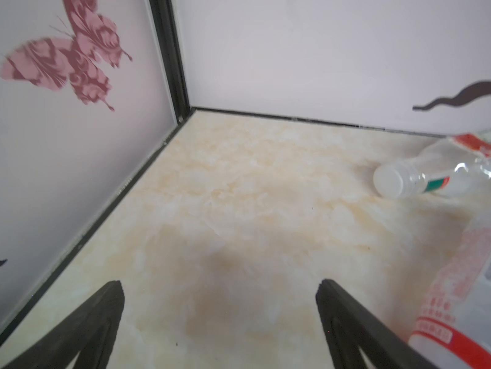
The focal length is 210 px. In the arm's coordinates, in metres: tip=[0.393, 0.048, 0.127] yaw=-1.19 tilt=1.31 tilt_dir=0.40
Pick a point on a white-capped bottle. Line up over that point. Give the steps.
White-capped bottle: at (438, 174)
Where the gripper would land: (227, 352)
Gap right in the image ≈ 0.249 m
Gap up in the image ≈ 0.135 m
Image right, in the arm's axes = (cos(yaw), sin(yaw)) = (cos(-1.19), sin(-1.19)) = (0.372, -0.928)
Image up, in the arm's axes = (-sin(yaw), cos(yaw)) = (0.928, 0.372)
Move = gap right * image right + gap up * image up = 0.249 * (0.372, -0.928) + 0.135 * (0.928, 0.372) = (0.218, -0.181) m
Goal = tip + move = (0.393, 0.048) + (0.218, -0.181) = (0.611, -0.133) m
Length of the move = sqrt(0.218^2 + (-0.181)^2) = 0.283 m
Lined up before the move (within 0.02 m)? 0.283 >= 0.02, so no
